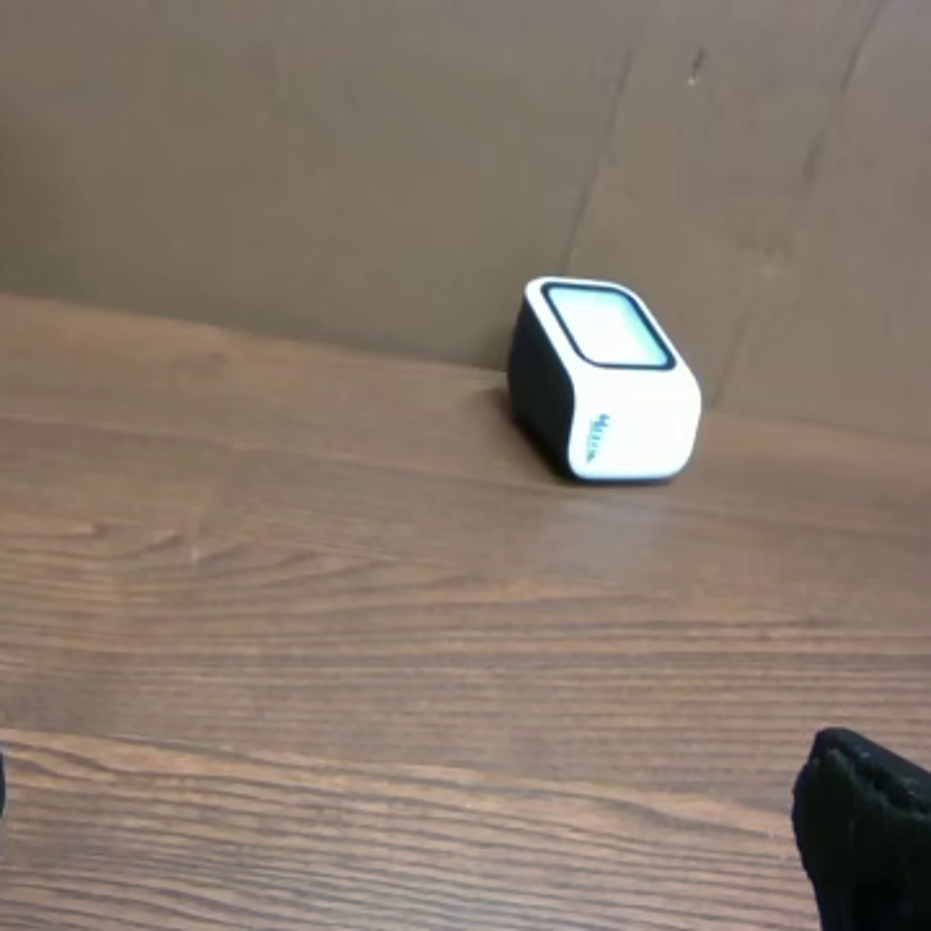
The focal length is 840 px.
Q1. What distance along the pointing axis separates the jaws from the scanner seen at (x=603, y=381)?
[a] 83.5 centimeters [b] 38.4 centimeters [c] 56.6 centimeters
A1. b

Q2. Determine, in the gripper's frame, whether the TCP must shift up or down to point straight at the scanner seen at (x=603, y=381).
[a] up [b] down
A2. b

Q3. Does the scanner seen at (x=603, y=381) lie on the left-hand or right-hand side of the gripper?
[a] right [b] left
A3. a

